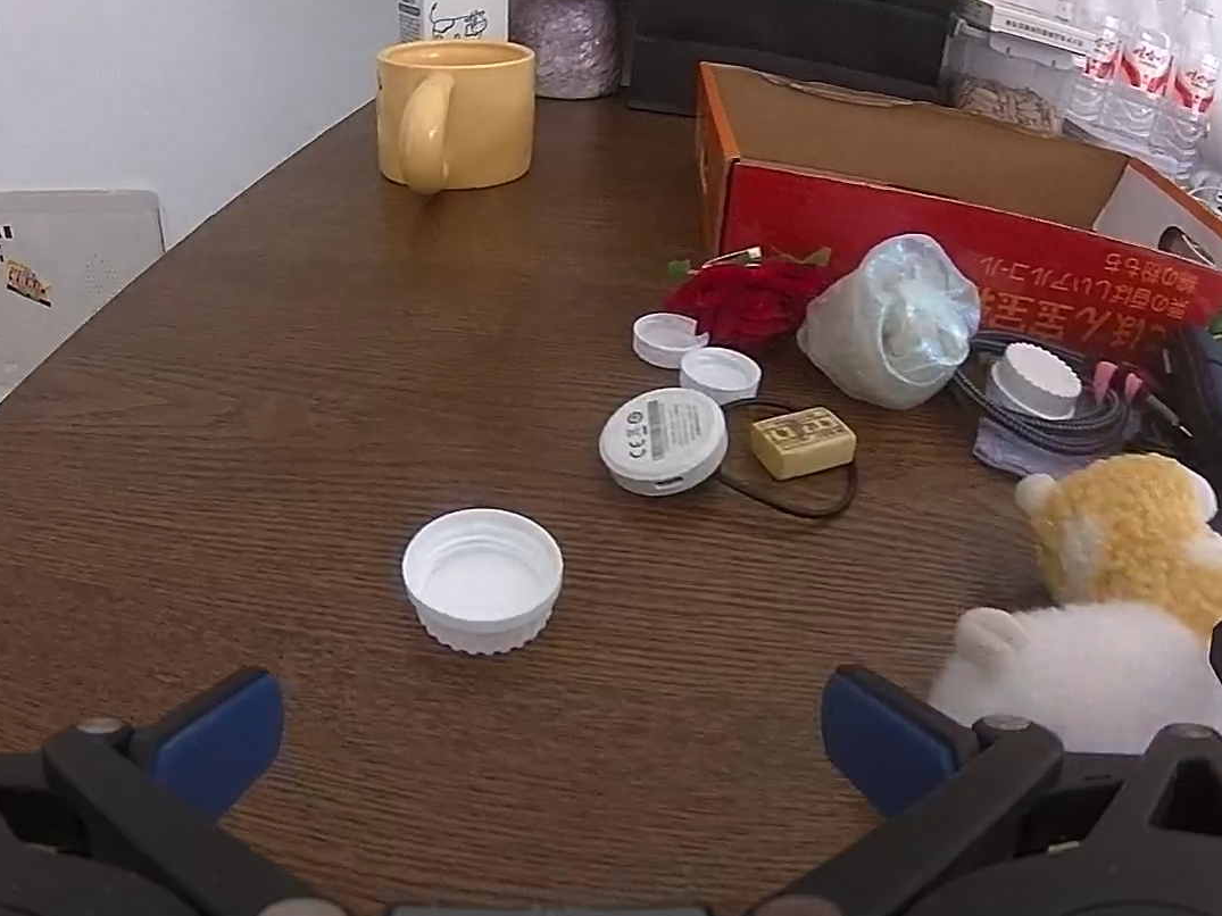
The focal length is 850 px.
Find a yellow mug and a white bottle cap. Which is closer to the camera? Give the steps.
Yellow mug: at (456, 114), depth ~ 44.7 cm
White bottle cap: at (483, 582), depth ~ 21.4 cm
Comparison: 21.4 < 44.7
Closer: white bottle cap
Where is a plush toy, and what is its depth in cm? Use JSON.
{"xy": [1115, 616], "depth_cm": 16.8}
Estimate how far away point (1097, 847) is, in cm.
6.1
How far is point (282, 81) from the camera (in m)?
0.806
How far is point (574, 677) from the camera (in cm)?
21.1
